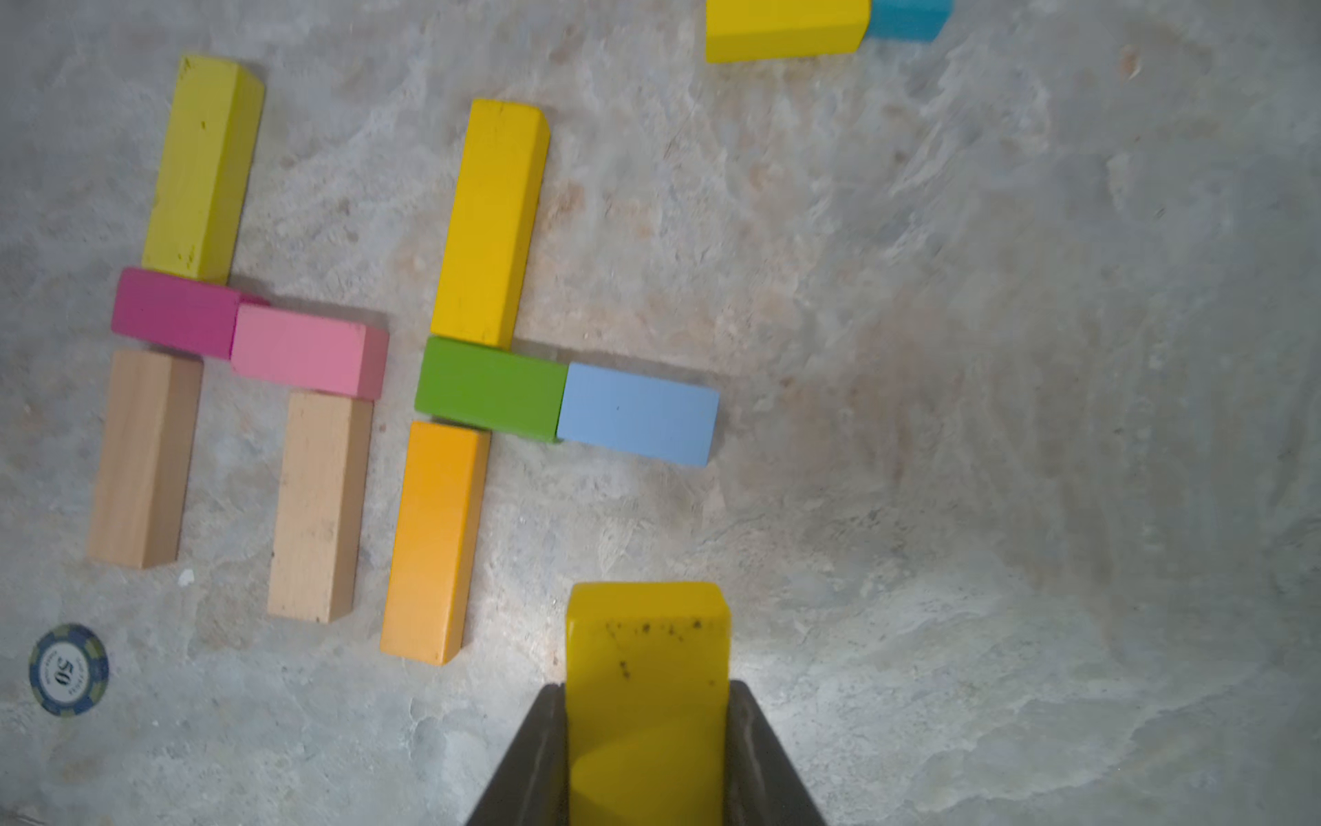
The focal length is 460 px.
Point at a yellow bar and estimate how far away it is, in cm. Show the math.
Location: (506, 142)
Edges: (451, 215), (531, 230)
Size in pixels = sqrt((531 - 451)**2 + (230 - 215)**2) = 81 px
Physical size ~ 3.3 cm
Distance = focal length * physical size / size in pixels = 460 * 3.3 / 81 = 18.7 cm
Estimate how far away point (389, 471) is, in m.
0.211
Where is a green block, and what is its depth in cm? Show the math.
Location: (488, 388)
Edges: (421, 373), (561, 405)
Size in pixels = sqrt((561 - 421)**2 + (405 - 373)**2) = 144 px
Physical size ~ 6.1 cm
Distance = focal length * physical size / size in pixels = 460 * 6.1 / 144 = 19.5 cm
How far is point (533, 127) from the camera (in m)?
0.190
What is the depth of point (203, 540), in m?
0.219
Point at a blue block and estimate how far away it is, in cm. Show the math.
Location: (621, 411)
Edges: (562, 400), (713, 429)
Size in pixels = sqrt((713 - 562)**2 + (429 - 400)**2) = 154 px
Physical size ~ 6.1 cm
Distance = focal length * physical size / size in pixels = 460 * 6.1 / 154 = 18.2 cm
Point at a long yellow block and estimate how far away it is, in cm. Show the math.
Location: (649, 632)
Edges: (566, 704), (726, 704)
Size in pixels = 726 - 566 = 160 px
Physical size ~ 2.9 cm
Distance = focal length * physical size / size in pixels = 460 * 2.9 / 160 = 8.3 cm
